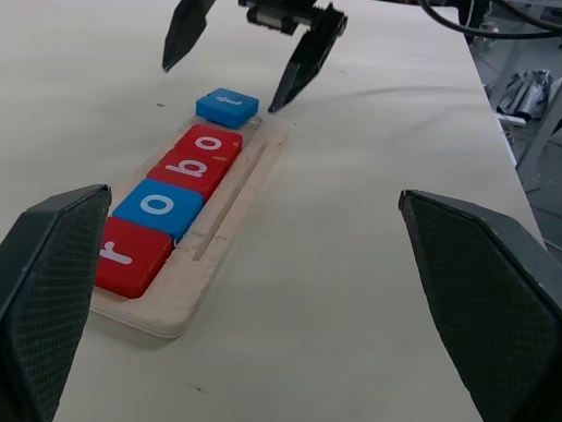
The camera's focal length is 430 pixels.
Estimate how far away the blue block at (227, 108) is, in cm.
29.4
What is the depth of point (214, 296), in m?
0.179
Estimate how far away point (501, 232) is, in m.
0.071
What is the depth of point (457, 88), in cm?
41.2
